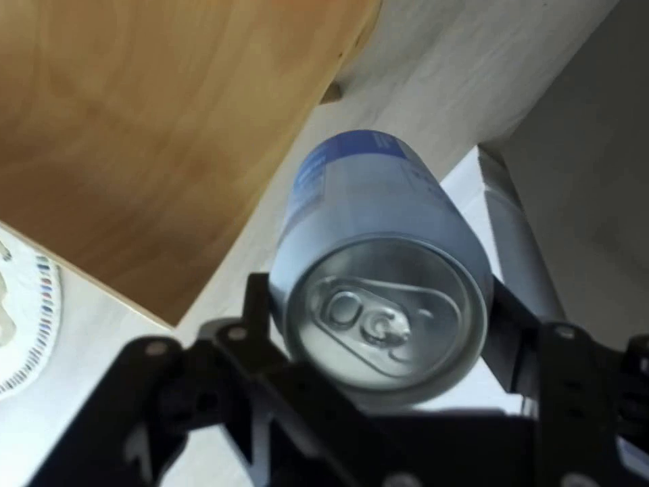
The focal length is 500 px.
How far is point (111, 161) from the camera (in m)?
0.51
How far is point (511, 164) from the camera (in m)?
0.92
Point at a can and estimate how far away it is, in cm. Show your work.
Position in the image: (373, 197)
Endpoints: (285, 340), (458, 212)
Size in the image = sqrt((458 - 285)^2 + (340 - 212)^2) = 215 px
Real size ≈ 6.4 cm
Distance from the camera = focal length * real size / size in the image = 500 * 6.4 / 215 = 14.9 cm
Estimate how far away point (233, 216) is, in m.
0.52
